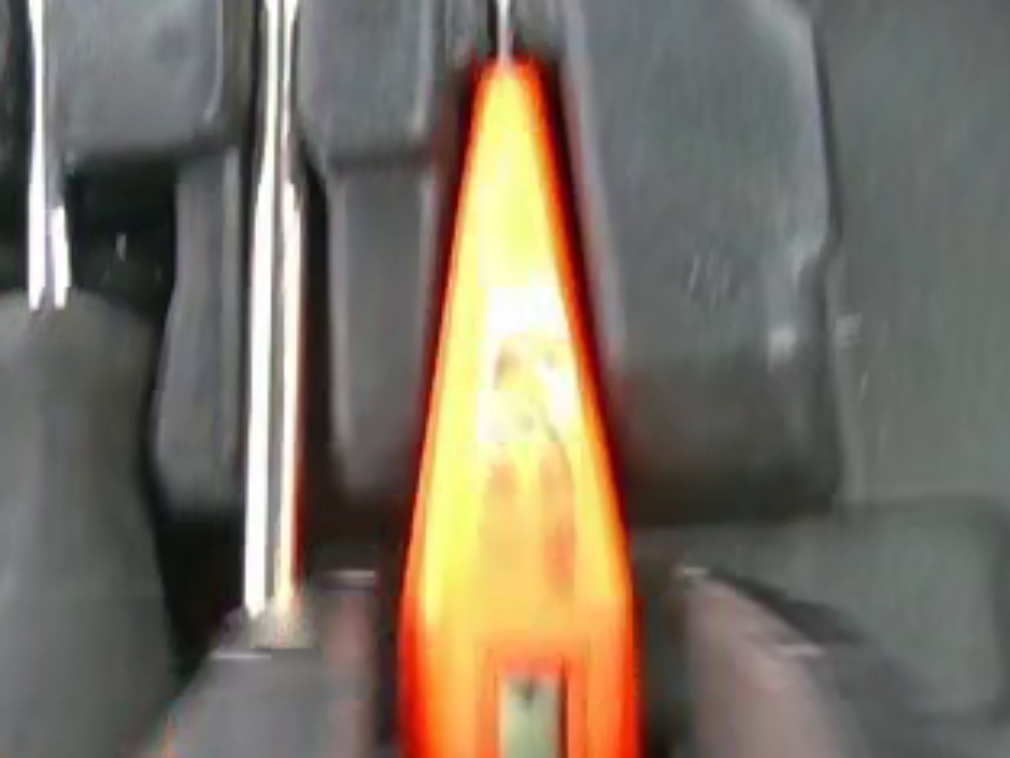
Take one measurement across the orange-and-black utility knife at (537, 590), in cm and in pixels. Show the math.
Physical size ~ 1.6 cm
Endpoints: (404, 590), (630, 590)
Size in pixels = 630 - 404 = 226 px
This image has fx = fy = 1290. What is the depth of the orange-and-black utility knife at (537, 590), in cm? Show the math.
Distance = focal length * physical size / size in pixels = 1290 * 1.6 / 226 = 9.1 cm
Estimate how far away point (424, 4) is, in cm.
10.9
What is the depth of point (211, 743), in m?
0.079
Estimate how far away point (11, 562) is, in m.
0.106
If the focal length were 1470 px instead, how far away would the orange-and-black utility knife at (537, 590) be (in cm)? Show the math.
Distance = focal length * physical size / size in pixels = 1470 * 1.6 / 226 = 10.4 cm
